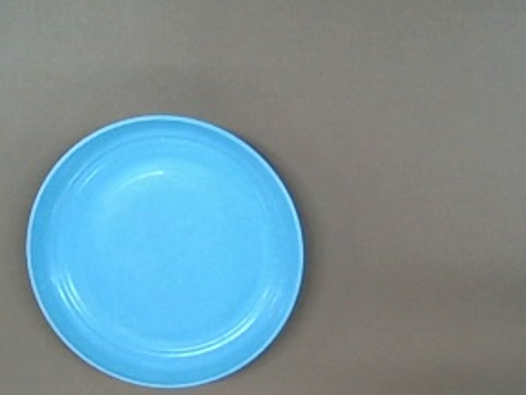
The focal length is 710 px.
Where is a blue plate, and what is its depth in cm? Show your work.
Location: (165, 251)
Endpoints: (26, 252), (304, 252)
Apparent span = 304 - 26 = 278 px
Physical span: about 20.1 cm
Depth = focal length * physical span / apparent span = 710 * 20.1 / 278 = 51.3 cm
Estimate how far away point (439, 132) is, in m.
0.51
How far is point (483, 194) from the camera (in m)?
0.52
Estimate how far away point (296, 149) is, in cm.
51.3
